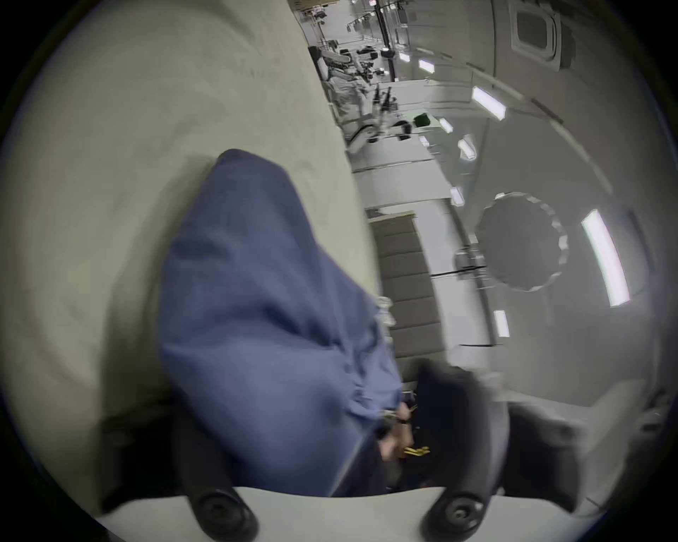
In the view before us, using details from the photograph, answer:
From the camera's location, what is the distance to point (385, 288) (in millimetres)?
1200

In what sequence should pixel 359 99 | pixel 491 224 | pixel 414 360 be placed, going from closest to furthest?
1. pixel 414 360
2. pixel 491 224
3. pixel 359 99

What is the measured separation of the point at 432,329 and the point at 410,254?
0.493 meters

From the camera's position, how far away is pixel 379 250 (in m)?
1.313

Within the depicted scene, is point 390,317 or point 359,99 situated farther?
point 359,99

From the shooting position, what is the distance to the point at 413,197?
2717mm

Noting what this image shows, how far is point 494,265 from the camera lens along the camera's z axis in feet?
4.304

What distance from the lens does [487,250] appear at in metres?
1.347

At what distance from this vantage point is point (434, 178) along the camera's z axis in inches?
109.00

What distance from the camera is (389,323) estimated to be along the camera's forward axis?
1.073 meters

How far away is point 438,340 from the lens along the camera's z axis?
988mm

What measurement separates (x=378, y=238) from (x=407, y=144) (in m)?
3.132

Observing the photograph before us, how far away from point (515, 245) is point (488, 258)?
254mm

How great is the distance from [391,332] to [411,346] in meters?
0.141

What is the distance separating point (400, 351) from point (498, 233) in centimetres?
121.0

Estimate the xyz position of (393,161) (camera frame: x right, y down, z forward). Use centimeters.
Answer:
(96.5, -198.6, 315.3)

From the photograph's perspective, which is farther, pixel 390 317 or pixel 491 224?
pixel 491 224

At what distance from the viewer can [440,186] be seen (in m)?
2.677

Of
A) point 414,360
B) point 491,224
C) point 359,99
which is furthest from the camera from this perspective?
point 359,99

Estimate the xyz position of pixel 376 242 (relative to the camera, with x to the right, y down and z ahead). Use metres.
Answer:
(0.253, -0.204, 1.343)

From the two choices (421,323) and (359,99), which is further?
(359,99)

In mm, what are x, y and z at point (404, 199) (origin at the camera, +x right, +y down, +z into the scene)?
(968, -1082, 2749)

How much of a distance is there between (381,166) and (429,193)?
41.59 inches
